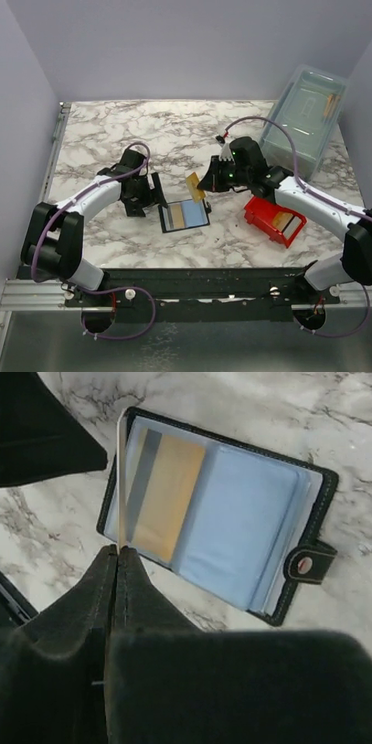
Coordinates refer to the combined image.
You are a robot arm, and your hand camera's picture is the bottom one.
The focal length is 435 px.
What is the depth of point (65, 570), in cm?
38.5
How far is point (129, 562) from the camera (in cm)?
12.4
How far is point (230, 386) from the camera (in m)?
0.29
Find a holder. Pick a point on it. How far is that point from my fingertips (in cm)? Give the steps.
Where the fingertips would meet: pixel (122, 556), depth ≈ 14.9 cm
Holder: pixel (245, 525), depth ≈ 27.5 cm
Ahead = object depth - fingertip depth = 27.5 - 14.9 = 12.6 cm
Right of the fingertips ≈ 7.3 cm
Down from the fingertips ≈ -0.3 cm
Straight-line distance = √(ahead² + right² + down²) = √(12.6² + 7.3² + (-0.3)²) = 14.6 cm
